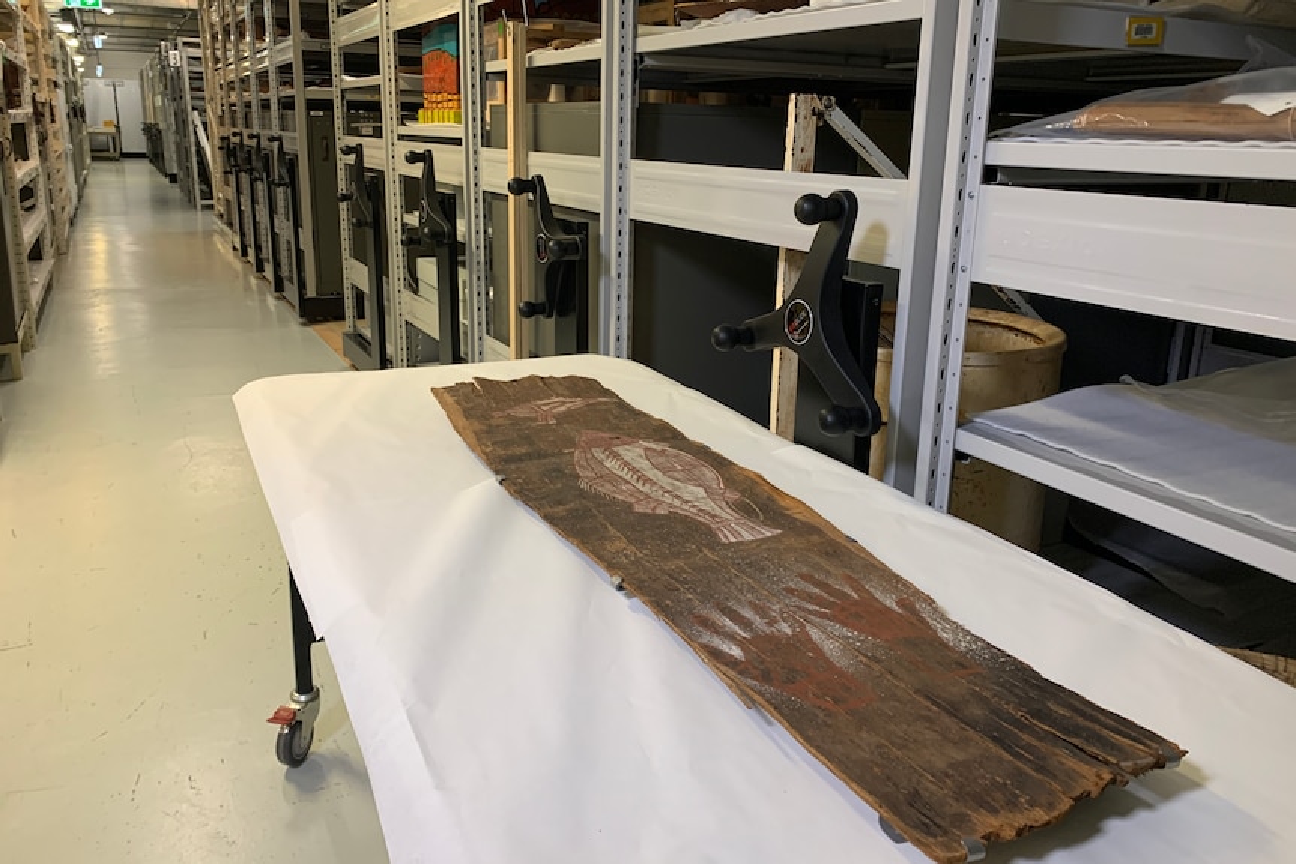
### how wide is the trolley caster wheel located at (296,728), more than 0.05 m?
Yes.

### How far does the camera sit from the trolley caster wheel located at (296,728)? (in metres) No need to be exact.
Estimated at 2.7 m.

